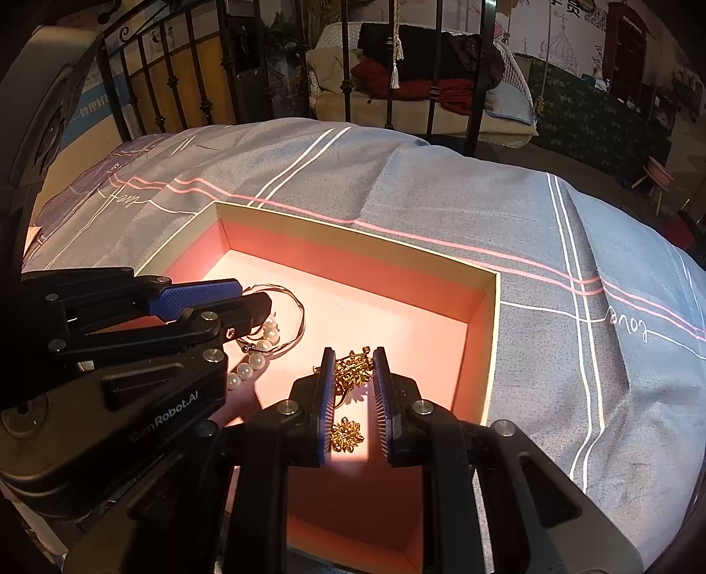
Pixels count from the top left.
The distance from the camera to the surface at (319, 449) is seven centimetres.
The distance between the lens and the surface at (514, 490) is four centimetres.
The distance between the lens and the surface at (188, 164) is thirty-one centimetres.
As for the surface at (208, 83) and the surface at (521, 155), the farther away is the surface at (521, 155).
